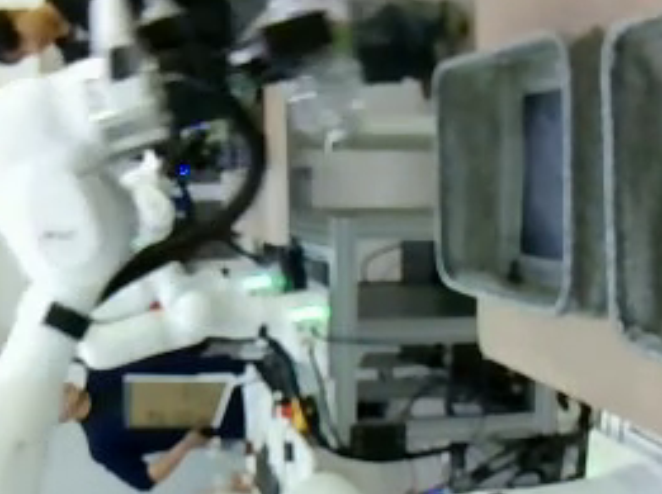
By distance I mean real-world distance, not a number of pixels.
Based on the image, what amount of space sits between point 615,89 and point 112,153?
1.263ft

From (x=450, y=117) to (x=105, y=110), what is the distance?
0.385 metres

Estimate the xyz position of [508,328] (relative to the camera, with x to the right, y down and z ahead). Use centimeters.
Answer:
(19.4, 8.6, 99.7)

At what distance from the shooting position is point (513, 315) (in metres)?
0.989

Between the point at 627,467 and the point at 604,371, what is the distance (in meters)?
0.238

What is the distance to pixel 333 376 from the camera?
2363mm

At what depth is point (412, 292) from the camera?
8.734ft

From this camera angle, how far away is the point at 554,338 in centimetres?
89.6

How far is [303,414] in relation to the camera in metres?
2.518

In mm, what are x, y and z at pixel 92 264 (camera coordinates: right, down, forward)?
(-195, 13, 744)

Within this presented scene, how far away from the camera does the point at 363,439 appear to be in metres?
2.511

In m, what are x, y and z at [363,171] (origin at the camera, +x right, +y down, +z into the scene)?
(0.122, -0.279, 3.404)

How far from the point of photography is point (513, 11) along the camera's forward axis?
3.131ft

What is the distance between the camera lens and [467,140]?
0.950 metres

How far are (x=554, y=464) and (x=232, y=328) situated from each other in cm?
110.1

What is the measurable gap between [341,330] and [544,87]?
1489mm

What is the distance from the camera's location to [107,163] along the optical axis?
0.733 meters
